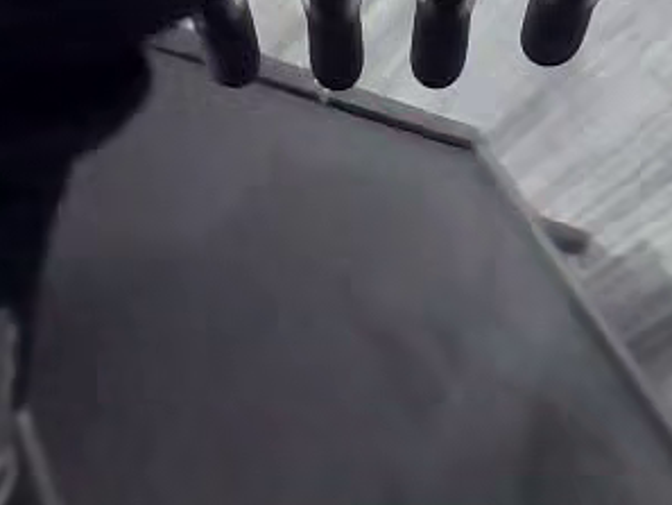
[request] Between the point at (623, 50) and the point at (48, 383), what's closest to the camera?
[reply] point at (48, 383)
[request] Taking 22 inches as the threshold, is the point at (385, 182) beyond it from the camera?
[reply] no
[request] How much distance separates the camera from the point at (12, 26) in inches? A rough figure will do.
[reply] 2
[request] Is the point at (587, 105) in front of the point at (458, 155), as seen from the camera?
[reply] no
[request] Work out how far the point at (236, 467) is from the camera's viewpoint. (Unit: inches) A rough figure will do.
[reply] 5
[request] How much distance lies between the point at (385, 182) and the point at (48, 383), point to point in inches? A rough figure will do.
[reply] 8
